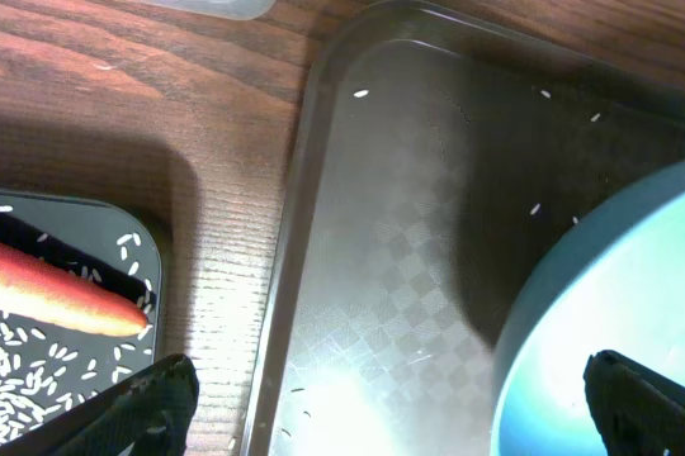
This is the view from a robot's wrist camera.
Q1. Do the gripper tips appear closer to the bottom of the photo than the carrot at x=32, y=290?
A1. Yes.

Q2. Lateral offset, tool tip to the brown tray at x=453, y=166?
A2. Right by 32 mm.

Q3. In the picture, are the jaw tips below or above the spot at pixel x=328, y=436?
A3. Above.

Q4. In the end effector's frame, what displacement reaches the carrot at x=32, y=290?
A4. Left by 148 mm, then down by 25 mm, then forward by 68 mm.

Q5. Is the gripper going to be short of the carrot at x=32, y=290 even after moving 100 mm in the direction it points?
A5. No.

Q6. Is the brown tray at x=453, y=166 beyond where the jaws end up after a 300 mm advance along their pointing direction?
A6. No.

